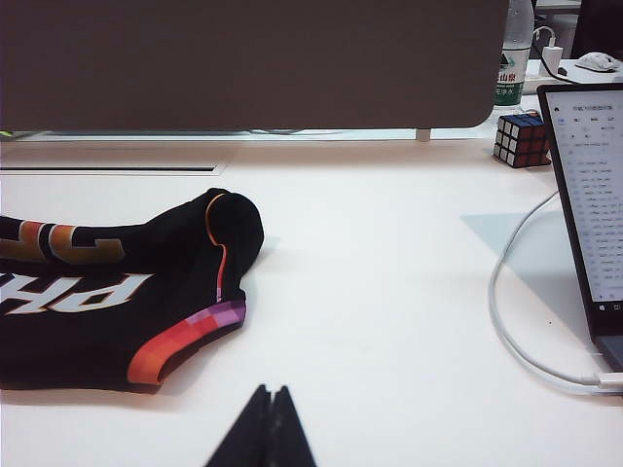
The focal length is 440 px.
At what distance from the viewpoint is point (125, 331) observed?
315 mm

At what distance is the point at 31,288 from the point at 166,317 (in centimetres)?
15.7

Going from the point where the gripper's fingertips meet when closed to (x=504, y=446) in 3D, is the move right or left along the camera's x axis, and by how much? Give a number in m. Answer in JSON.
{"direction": "right", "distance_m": 0.118}

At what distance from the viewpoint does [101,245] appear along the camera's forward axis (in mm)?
403

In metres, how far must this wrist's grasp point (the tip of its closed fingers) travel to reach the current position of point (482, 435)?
0.218

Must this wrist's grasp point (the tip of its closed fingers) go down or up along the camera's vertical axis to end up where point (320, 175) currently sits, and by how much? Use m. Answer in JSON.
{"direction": "up", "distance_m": 0.116}

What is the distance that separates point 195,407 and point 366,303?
0.157 m

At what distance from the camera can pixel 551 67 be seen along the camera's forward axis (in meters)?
1.003

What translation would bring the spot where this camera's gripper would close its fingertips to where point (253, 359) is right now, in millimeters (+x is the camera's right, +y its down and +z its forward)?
(-37, 56, 228)

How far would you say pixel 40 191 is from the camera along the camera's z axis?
0.599 metres

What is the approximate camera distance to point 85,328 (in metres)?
0.324

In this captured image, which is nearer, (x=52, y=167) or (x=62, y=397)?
(x=62, y=397)

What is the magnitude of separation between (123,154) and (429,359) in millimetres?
597

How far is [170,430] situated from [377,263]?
231mm

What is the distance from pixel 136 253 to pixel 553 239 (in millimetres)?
408

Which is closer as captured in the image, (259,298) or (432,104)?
(259,298)

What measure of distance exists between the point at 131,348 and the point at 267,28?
51.6cm

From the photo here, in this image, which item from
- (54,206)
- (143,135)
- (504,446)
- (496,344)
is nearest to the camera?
(504,446)

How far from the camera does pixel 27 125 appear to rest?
0.772 meters

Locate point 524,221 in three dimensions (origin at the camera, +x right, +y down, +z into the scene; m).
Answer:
(0.224, -0.012, 0.482)

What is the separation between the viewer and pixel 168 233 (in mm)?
409

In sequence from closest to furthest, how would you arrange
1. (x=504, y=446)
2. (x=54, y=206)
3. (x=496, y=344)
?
(x=504, y=446) < (x=496, y=344) < (x=54, y=206)

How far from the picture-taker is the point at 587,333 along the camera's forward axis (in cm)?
33.6

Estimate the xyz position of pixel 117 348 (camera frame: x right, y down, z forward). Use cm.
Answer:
(-13.4, 7.8, 29.9)

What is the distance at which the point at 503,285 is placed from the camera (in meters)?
0.390

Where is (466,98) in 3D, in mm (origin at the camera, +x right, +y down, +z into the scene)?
(230, -205, 682)

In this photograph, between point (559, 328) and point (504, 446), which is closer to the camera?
point (504, 446)
